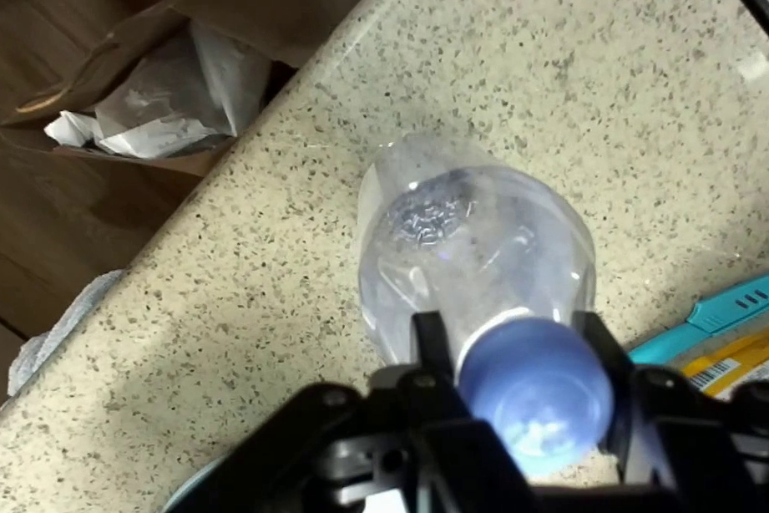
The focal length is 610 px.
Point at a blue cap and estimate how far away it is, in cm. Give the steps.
Position in the image: (534, 383)
Edges: (489, 330), (590, 448)
Size in pixels = sqrt((590 - 489)**2 + (448 - 330)**2) = 155 px
Physical size ~ 3.5 cm
Distance from the camera = focal length * physical size / size in pixels = 610 * 3.5 / 155 = 13.8 cm
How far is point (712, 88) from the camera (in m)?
0.389
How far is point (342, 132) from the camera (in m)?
0.360
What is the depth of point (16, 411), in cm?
36.5
